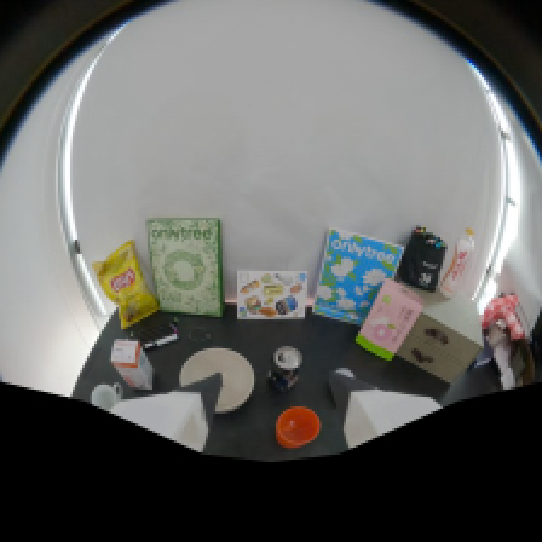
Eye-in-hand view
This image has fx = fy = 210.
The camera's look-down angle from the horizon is 30°.
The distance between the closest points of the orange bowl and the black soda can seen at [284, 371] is 7 centimeters.
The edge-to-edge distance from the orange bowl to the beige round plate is 8 centimeters.
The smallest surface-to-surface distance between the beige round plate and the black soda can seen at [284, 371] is 3 centimeters.
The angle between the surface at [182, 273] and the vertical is 6°.
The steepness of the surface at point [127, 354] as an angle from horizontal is 3°.
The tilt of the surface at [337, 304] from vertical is 2°.
